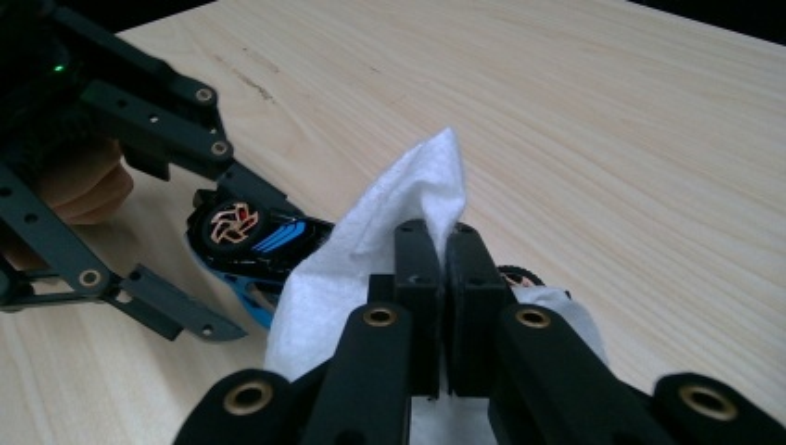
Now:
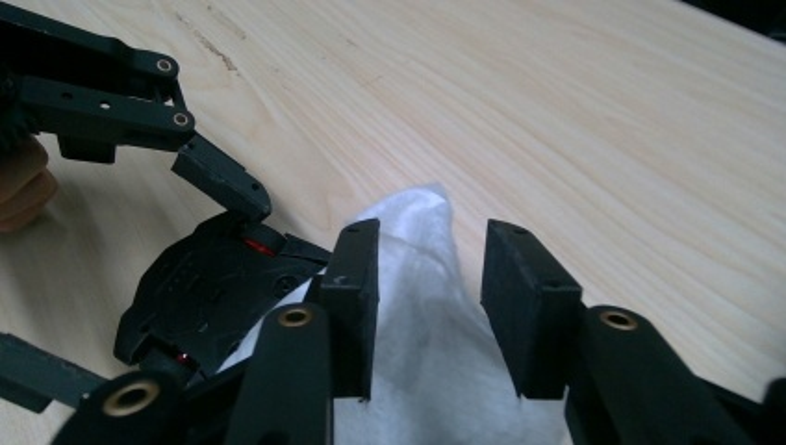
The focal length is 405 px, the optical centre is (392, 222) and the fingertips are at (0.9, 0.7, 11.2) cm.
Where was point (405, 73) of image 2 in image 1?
[426, 92]
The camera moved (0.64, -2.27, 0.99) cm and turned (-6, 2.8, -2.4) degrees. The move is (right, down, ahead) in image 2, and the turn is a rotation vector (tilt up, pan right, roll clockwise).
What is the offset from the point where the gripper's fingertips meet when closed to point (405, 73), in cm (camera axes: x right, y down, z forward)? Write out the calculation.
Same point in image 1: (426, 92)
Lens distortion: small
Without the rotation = (426, 92) rotated by (6, -2.8, 2.4) degrees = (414, 45)
Shift in y = 45 − 73 = -28 px
Pixels from centre = 45 − 222 = -177 px
Depth = (focal length × move down − pixels from centre × move ahead) ÷ shift = (405 × (-2.27) − (-177) × 0.99) ÷ (-28) = (-919.35 − (-175.23)) ÷ (-28) = -744.12 ÷ (-28) = 26.6 cm
Right of the camera = (x − centre x) × depth ÷ focal length = (405 − 392) × 26.6 ÷ 405 = 0.9 cm
Down from the camera = (y − centre y) × depth ÷ focal length = (73 − 222) × 26.6 ÷ 405 = -9.8 cm
From the fingertips = (right, down, depth) − fingertips = (0.9, -9.8, 26.6) − (0.9, 0.7, 11.2) = (0.0, -10.5, 15.4) cm
Between the fingers? no
